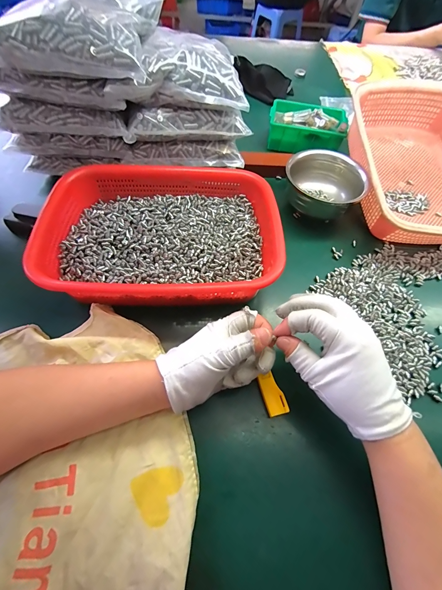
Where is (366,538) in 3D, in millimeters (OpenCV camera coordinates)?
(124, 207, 221)

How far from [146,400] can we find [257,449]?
0.12 m

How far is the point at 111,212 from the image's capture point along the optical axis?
14.09 inches

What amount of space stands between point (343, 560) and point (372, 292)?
28.4 cm

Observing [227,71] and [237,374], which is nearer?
[237,374]

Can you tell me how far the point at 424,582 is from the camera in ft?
0.60

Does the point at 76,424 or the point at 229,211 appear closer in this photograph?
the point at 76,424

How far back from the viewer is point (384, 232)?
1.306ft

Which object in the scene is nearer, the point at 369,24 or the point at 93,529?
the point at 93,529

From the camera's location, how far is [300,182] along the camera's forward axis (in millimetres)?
432

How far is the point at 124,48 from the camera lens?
11.49 inches

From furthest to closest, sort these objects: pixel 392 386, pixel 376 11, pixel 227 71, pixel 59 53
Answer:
pixel 376 11
pixel 227 71
pixel 59 53
pixel 392 386

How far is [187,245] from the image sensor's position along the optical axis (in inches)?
13.01

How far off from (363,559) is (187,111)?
20.74 inches

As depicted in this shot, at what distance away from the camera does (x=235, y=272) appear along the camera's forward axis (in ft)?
1.08

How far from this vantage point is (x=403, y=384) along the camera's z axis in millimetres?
299

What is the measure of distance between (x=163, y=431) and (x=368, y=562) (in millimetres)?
203

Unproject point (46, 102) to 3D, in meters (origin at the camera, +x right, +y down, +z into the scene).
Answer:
(-0.231, -0.255, 0.346)

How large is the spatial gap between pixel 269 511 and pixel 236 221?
325 mm

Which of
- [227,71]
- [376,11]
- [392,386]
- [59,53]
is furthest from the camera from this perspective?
[376,11]

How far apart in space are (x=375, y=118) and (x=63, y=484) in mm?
699

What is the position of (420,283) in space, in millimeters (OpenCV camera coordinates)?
(288, -17, 378)

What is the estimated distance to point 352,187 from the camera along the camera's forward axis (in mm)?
405
